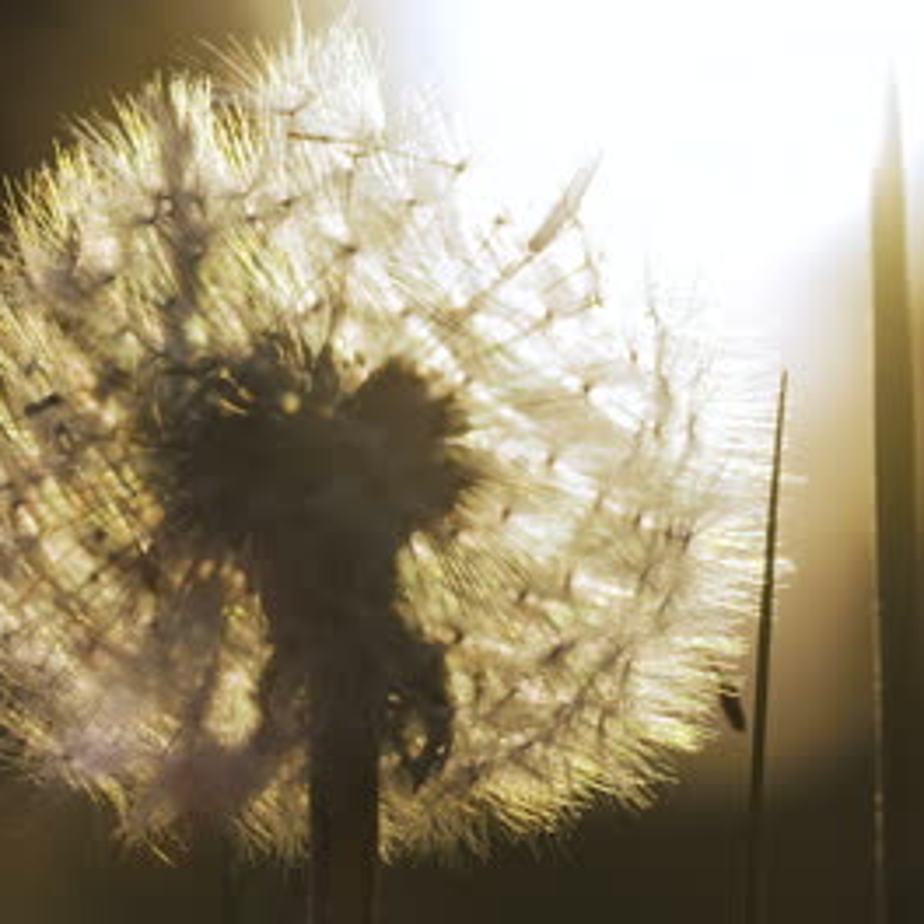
<question>Before I do anything, I need to know how wide the dandelion head center located at [327, 530] is. (in millimeters)</question>
<answer>15</answer>
<question>What depth does the camera see the dandelion head center located at [327, 530] at? (in millimeters)</question>
<answer>127</answer>
<question>wondering how long the dandelion head center located at [327, 530] is
(in millimeters)</question>
<answer>23</answer>
